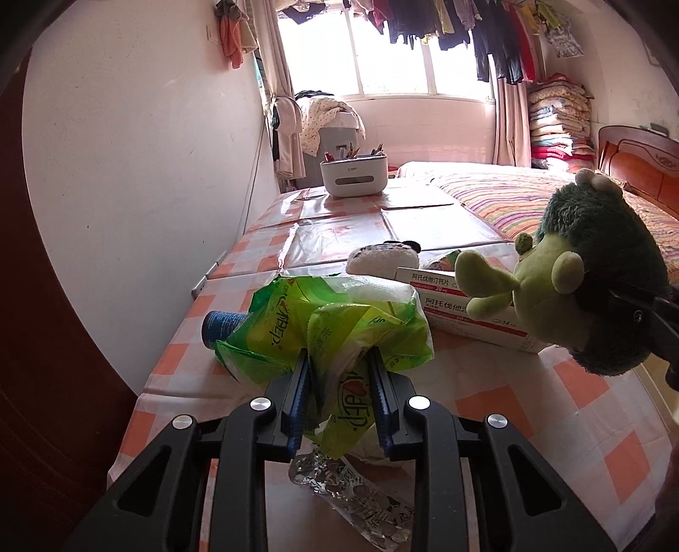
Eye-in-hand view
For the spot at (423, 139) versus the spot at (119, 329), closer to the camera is the spot at (119, 329).
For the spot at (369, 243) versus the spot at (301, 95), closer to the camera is the spot at (369, 243).
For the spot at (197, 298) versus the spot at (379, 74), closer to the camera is the spot at (197, 298).
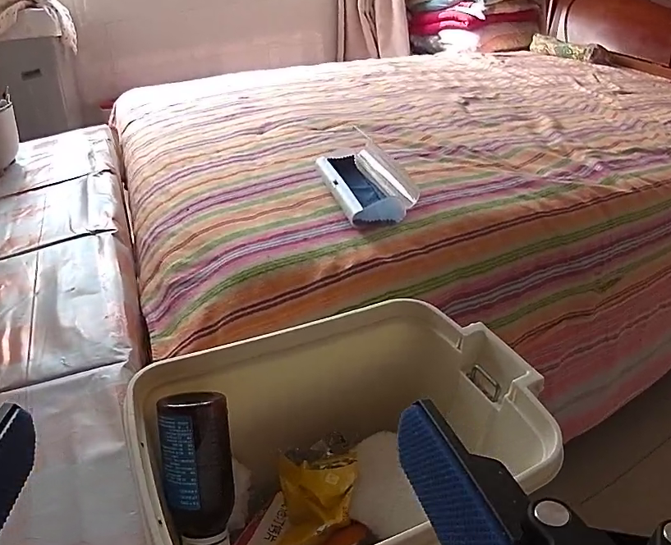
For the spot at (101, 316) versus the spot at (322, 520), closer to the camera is the spot at (322, 520).
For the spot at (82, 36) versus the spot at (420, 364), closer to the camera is the spot at (420, 364).
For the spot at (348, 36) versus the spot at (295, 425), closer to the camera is the spot at (295, 425).
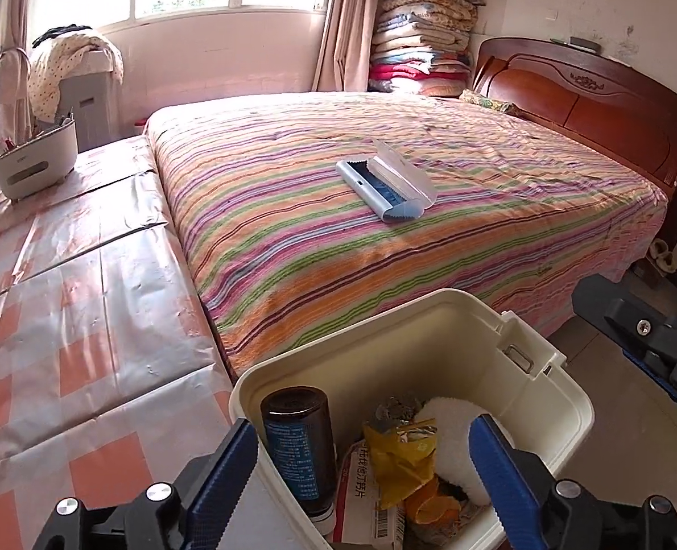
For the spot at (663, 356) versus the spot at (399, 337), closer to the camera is the spot at (663, 356).
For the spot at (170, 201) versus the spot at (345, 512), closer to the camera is the spot at (345, 512).
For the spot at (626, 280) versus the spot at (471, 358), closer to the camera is the spot at (471, 358).
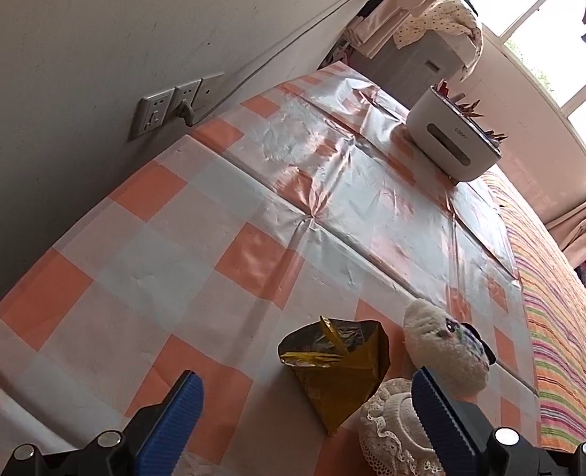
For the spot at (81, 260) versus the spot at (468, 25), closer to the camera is the spot at (81, 260).
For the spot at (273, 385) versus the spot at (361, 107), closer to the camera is the spot at (273, 385).
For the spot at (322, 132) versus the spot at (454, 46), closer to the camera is the spot at (322, 132).
